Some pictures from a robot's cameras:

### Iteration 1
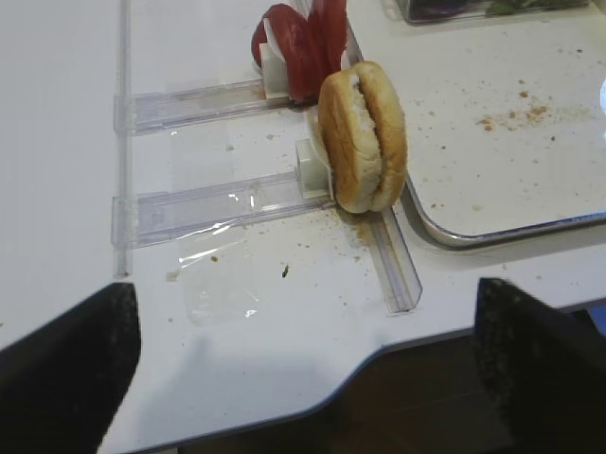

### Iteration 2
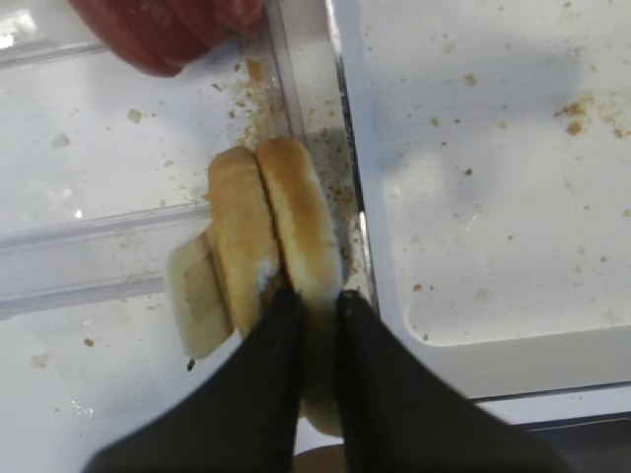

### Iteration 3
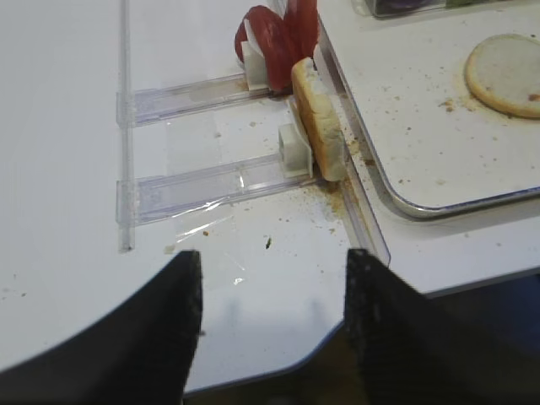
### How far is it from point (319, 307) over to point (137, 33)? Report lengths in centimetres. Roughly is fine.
34 cm

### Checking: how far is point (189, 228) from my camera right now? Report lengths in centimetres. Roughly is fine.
31 cm

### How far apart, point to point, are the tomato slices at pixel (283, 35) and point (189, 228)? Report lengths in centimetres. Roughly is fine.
17 cm

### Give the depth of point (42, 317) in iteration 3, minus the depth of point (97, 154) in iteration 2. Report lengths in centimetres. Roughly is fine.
9 cm

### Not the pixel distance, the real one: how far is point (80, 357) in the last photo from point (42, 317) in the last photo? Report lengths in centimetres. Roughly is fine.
26 cm

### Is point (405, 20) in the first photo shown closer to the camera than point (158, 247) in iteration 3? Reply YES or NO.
NO

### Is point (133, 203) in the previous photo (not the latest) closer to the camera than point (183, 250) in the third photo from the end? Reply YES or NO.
YES

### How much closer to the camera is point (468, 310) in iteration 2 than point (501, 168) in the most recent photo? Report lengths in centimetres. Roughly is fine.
11 cm

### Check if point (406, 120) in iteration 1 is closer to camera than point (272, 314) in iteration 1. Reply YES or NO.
NO

